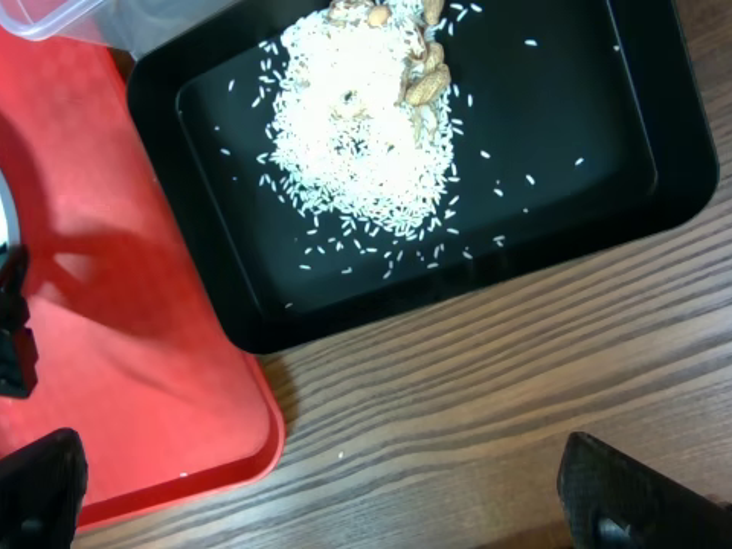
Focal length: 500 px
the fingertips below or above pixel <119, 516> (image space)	above
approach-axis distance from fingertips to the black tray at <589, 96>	209 mm
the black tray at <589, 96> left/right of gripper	right
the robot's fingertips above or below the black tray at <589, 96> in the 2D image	below
